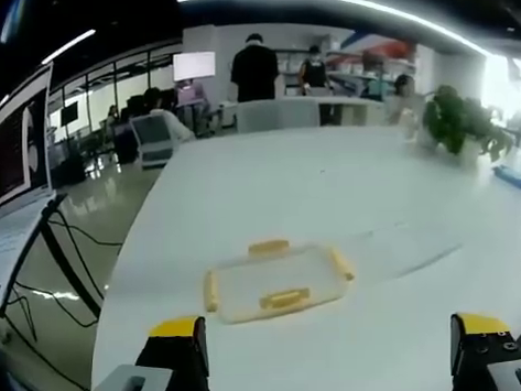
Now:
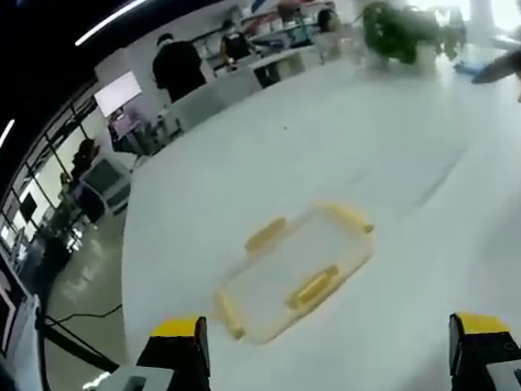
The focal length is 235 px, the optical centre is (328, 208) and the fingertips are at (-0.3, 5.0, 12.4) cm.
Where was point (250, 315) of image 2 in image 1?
[228, 299]
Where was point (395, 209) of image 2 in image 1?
[381, 271]
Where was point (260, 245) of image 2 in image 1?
[260, 252]
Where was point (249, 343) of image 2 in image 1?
[218, 319]
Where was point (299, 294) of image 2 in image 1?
[271, 298]
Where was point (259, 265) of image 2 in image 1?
[251, 267]
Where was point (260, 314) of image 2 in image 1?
[236, 301]
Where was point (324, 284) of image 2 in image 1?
[294, 300]
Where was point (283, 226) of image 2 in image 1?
[284, 247]
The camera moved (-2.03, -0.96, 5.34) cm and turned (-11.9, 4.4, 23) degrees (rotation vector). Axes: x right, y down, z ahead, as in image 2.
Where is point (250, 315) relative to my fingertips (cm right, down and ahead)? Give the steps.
Match in image 1: (228, 299)
Lens distortion: too large to triangulate
Depth ≈ 22.9 cm
Right of the camera ≈ -8.7 cm
Down from the camera ≈ 11.8 cm
From the fingertips = (right, down, depth) - fingertips = (-8.7, 11.8, 22.9) - (-0.3, 5.0, 12.4) = (-8.4, 6.8, 10.5) cm
Between the fingers? no
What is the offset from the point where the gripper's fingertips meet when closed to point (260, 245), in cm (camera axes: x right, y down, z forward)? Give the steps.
Match in image 1: (260, 252)
Lens distortion: too large to triangulate
Depth ≈ 27.8 cm
Right of the camera ≈ -8.4 cm
Down from the camera ≈ 4.5 cm
From the fingertips = (right, down, depth) - fingertips = (-8.4, 4.5, 27.8) - (-0.3, 5.0, 12.4) = (-8.1, -0.5, 15.4) cm
Between the fingers? no
